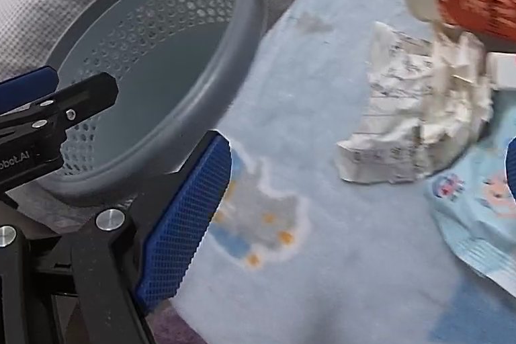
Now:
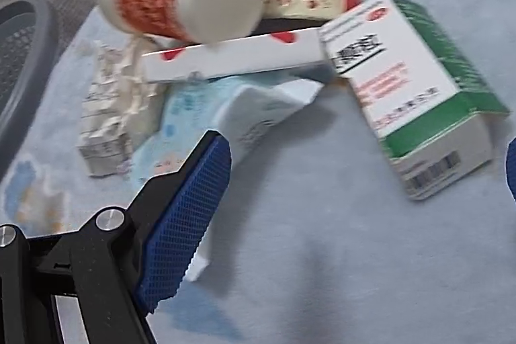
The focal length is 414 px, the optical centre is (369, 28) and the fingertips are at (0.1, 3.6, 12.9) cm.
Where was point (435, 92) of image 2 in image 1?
out of view
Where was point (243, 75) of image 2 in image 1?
out of view
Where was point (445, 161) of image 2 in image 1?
out of view
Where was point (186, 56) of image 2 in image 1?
out of view
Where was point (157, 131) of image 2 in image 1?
[482, 142]
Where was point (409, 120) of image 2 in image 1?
out of view
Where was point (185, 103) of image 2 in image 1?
out of view
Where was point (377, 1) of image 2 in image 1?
out of view
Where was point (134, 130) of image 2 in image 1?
[457, 139]
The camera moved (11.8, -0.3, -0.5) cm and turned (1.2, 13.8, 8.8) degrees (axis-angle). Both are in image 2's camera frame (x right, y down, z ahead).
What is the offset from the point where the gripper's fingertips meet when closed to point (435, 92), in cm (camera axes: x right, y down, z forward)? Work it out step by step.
In image 1: out of view, so can't triangulate
Depth: about 15.7 cm
Right of the camera = (x - centre x) * depth / focal length = (435 - 369) * 15.7 / 414 = 2.5 cm
Down from the camera = (y - centre y) * depth / focal length = (92 - 28) * 15.7 / 414 = 2.4 cm
From the fingertips = (right, down, depth) - fingertips = (2.5, 2.4, 15.7) - (0.1, 3.6, 12.9) = (2.4, -1.2, 2.8) cm
If I closed now, would that point be between the fingertips? no
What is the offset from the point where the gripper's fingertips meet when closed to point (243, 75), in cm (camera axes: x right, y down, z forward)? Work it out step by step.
In image 1: out of view, so can't triangulate
Depth: about 18.2 cm
Right of the camera: about -5.8 cm
Down from the camera: about 2.1 cm
From the fingertips = (right, down, depth) - fingertips = (-5.8, 2.1, 18.2) - (0.1, 3.6, 12.9) = (-5.9, -1.5, 5.3) cm
If I closed now, would that point be between the fingertips? no
